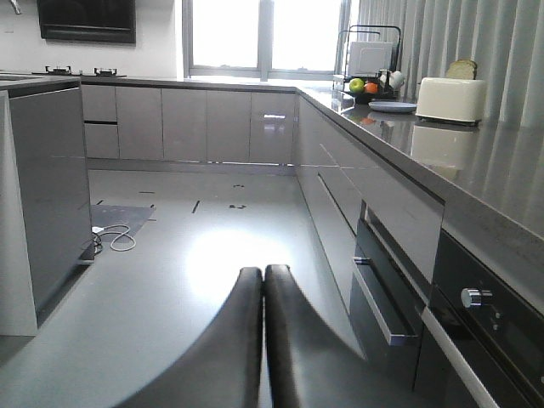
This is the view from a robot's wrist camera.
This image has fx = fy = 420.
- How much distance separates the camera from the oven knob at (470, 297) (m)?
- Approx. 0.68 m
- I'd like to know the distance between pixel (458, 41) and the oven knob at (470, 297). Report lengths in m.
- Approx. 1.72 m
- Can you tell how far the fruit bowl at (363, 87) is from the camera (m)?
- Approx. 2.22 m
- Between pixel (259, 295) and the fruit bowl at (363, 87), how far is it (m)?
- Approx. 2.25 m
